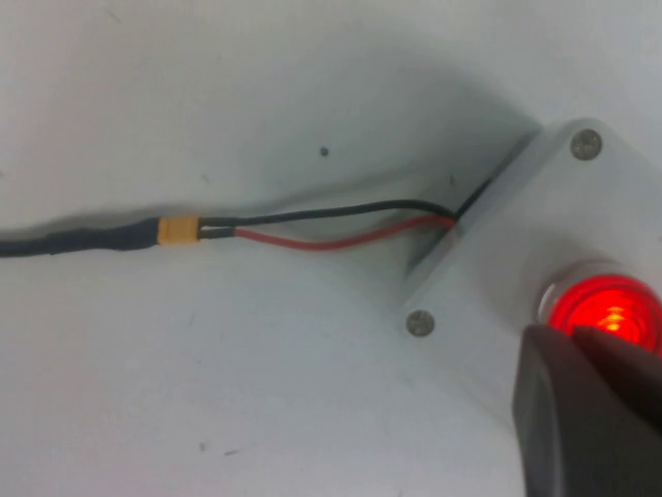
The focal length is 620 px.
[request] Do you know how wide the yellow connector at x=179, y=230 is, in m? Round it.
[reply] Maybe 0.01 m.
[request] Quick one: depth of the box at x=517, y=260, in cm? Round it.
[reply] Looks like 16 cm.
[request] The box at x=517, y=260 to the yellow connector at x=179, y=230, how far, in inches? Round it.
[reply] Somewhere around 5 in.
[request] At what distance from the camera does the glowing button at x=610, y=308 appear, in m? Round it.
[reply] Somewhere near 0.15 m.
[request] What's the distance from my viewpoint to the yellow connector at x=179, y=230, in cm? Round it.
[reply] Looks like 25 cm.
